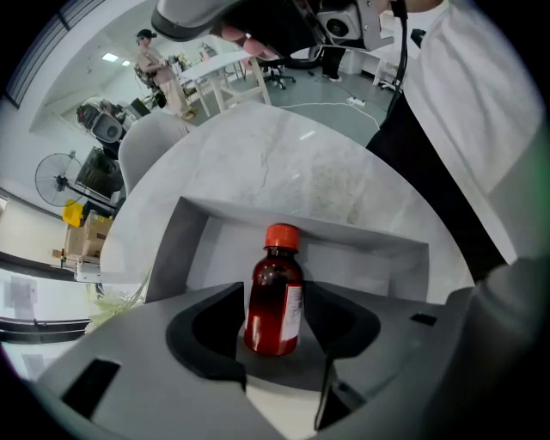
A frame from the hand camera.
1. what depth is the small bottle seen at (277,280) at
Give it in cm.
10.8 cm
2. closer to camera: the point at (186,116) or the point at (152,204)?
the point at (152,204)
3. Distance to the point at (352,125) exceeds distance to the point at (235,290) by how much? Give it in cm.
104.2 cm
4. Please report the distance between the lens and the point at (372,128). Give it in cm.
105.8 cm
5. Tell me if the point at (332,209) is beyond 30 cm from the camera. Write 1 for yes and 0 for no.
0
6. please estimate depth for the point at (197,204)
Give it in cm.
12.8 cm
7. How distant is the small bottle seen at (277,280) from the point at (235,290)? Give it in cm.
5.5 cm
